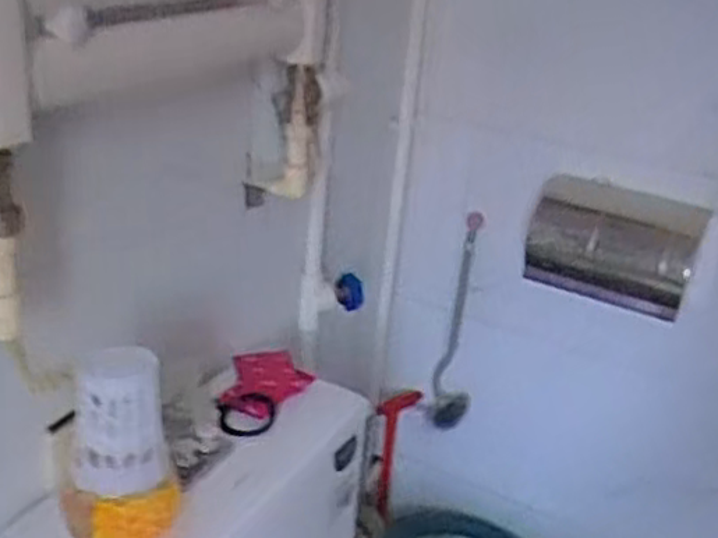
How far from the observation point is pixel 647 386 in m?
1.37

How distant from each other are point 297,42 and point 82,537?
0.51m

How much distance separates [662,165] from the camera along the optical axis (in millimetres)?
1184

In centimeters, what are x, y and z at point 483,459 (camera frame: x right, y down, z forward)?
(20.1, 30.8, 144.5)

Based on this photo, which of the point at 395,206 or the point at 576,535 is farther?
the point at 576,535

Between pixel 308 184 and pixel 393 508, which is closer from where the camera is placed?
pixel 308 184

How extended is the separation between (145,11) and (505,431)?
3.176 ft

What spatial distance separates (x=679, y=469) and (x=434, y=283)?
47.2 centimetres

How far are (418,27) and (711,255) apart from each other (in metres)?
0.52

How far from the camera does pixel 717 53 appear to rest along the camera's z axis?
1.17m

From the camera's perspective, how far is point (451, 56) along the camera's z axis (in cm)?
116.8

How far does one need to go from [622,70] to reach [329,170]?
0.46m

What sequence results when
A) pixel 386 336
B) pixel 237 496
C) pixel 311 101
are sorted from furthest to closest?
pixel 386 336
pixel 311 101
pixel 237 496

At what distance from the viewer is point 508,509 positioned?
1.46 metres

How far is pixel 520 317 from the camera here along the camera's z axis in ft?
4.57

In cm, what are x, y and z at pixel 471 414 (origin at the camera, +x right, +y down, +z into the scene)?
(18.0, 23.3, 142.7)

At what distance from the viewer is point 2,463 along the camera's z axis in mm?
782

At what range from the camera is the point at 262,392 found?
0.96m

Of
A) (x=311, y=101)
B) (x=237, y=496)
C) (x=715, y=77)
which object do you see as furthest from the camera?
(x=715, y=77)

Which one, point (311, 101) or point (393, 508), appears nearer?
point (311, 101)

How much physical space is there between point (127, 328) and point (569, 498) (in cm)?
81.4

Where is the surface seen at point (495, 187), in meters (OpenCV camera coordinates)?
(0.202, -0.121, 1.321)

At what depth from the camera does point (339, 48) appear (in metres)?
0.94
